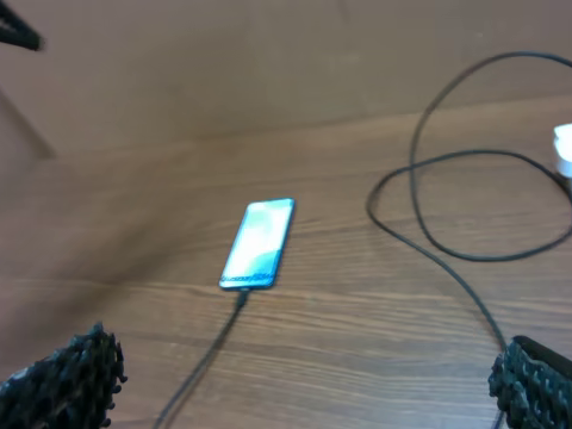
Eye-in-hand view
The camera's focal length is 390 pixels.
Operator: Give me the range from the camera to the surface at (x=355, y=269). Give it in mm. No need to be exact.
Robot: ~455 millimeters
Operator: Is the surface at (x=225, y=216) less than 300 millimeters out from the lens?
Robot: no
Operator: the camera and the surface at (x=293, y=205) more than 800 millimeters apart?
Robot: no
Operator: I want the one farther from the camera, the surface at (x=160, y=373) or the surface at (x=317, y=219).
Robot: the surface at (x=317, y=219)
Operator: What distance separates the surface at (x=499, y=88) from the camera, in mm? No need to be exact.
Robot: ~584 millimeters
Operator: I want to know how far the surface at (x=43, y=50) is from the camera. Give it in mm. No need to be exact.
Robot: ~820 millimeters
